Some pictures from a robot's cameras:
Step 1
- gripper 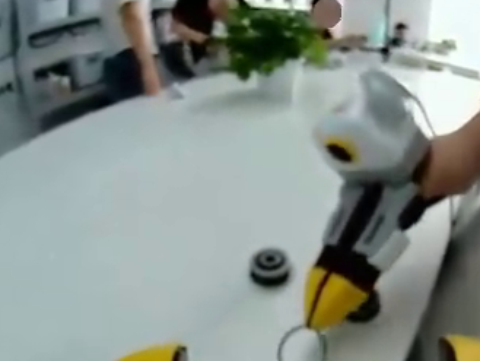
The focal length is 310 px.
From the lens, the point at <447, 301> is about 26.1 centimetres away.
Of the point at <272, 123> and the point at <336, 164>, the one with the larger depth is the point at <272, 123>.
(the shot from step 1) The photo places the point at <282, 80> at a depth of 92.6 centimetres.
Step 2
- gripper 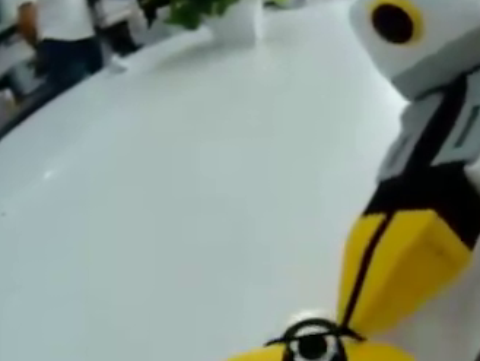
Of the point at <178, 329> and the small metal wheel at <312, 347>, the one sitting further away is the point at <178, 329>.
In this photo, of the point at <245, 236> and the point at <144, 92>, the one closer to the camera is the point at <245, 236>.
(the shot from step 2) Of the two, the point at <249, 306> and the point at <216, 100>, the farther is the point at <216, 100>.
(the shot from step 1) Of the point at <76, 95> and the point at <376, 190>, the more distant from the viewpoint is the point at <76, 95>.
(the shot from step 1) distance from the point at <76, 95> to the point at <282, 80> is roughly 170.9 centimetres
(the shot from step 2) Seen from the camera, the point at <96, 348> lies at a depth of 16.1 centimetres.
